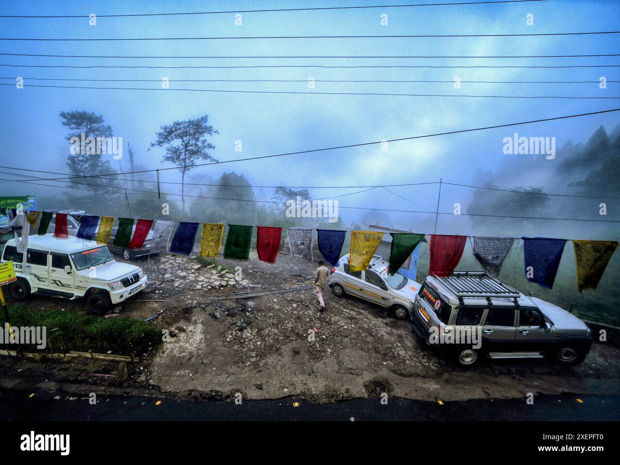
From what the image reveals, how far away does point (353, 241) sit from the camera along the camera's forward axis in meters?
6.90

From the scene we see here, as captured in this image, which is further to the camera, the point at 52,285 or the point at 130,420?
the point at 52,285

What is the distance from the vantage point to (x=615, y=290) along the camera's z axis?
456 inches

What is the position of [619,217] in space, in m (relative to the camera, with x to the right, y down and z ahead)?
(39.69, -1.90, 28.58)

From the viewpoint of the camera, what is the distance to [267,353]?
20.0 ft

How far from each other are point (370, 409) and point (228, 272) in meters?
8.51

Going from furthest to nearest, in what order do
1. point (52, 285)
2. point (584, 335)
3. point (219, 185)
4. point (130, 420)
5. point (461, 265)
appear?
point (219, 185) > point (461, 265) > point (52, 285) > point (584, 335) > point (130, 420)

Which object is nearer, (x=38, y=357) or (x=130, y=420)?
(x=130, y=420)

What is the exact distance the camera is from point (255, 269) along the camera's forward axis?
1213 cm

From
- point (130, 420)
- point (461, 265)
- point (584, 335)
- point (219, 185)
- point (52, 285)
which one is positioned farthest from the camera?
point (219, 185)

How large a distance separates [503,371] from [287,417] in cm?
562

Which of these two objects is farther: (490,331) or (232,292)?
(232,292)

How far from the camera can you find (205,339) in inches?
253

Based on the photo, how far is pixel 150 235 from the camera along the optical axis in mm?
12858

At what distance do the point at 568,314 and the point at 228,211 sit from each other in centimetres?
3054

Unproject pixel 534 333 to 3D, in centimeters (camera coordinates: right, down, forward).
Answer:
(562, 253, 560)

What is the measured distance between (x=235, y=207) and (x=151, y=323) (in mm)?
25335

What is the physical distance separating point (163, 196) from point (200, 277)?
27.6 m

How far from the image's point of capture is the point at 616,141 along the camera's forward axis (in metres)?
38.0

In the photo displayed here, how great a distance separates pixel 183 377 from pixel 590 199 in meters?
51.5

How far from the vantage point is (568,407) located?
4842 millimetres

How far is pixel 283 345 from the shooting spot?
20.9ft

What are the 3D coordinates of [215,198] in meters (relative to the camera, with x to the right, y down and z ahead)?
(-12.58, -4.48, 30.57)
